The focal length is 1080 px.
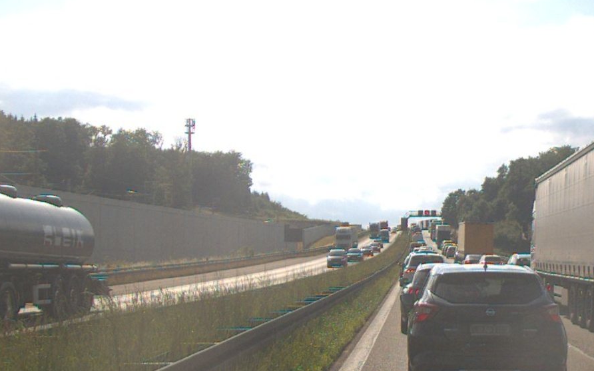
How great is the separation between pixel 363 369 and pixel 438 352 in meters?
4.08

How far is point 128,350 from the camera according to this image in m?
8.35

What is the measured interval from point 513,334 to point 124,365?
4591 mm

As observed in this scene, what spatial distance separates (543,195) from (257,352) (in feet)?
72.0

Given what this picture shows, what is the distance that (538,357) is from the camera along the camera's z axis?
35.4ft

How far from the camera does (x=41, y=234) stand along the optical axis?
3018 centimetres

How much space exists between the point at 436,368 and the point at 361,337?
9.64 metres

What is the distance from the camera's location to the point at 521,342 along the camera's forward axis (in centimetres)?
1109

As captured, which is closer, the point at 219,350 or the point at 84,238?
the point at 219,350

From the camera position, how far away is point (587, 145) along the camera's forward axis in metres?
20.4

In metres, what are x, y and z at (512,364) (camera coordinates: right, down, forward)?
(2.20, 1.74, 10.78)

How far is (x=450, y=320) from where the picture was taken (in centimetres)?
1098

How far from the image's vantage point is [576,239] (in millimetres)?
25138

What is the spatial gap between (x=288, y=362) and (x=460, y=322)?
80.1 inches

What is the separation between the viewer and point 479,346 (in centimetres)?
1088

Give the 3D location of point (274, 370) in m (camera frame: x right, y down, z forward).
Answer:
(-0.25, 1.86, 11.38)

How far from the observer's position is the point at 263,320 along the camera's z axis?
546 inches

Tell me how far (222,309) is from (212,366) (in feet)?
8.78

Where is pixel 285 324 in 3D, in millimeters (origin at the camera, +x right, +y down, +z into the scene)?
(-157, 1806, 14771)
